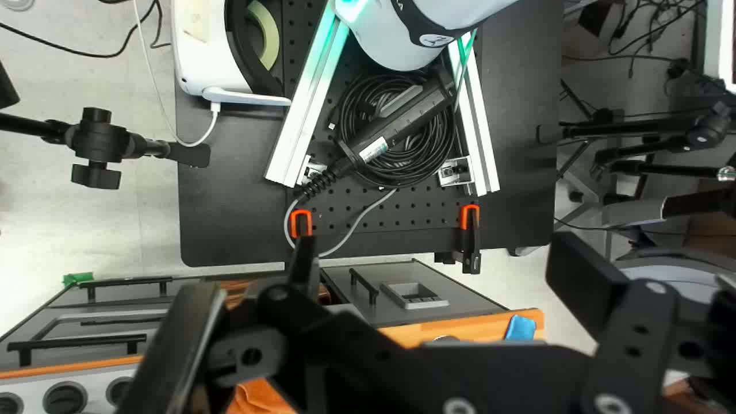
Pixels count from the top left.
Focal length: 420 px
- How far is point x=692, y=290 from where the picture was taken in centimeters?
- 105.4 cm
- Which of point x=514, y=194 and point x=311, y=75 is the camera farther from?
- point x=514, y=194
- Need depth of point x=614, y=71 from the camera. Use centimeters.
- 156.4 cm
- How far is point x=56, y=261 from where the picture was taken in centimeters?
- 115.4 cm
- From this vantage point, how far off is point x=291, y=36 in centimeters?
- 57.7 cm
- Checking: how far is point x=600, y=377 from my camera right now in centimeters?
- 8.2 cm
